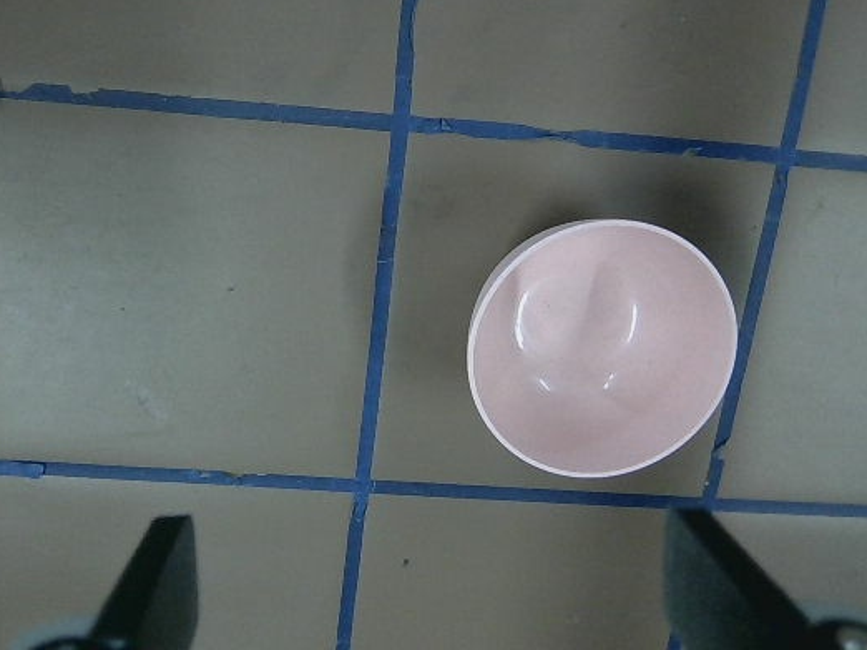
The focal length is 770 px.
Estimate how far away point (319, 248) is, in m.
0.47
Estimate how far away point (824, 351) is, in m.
0.50
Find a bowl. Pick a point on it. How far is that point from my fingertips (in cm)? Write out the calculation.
Where the fingertips would meet: pixel (425, 534), depth ≈ 16.0 cm
Bowl: pixel (602, 344), depth ≈ 48.5 cm
Forward = object depth − fingertip depth = 48.5 − 16.0 = 32.5 cm
Right of the fingertips ≈ 13.3 cm
Down from the fingertips ≈ 0.3 cm
Total distance = √(forward² + right² + down²) = √(32.5² + 13.3² + 0.3²) = 35.1 cm
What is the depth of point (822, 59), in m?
0.45
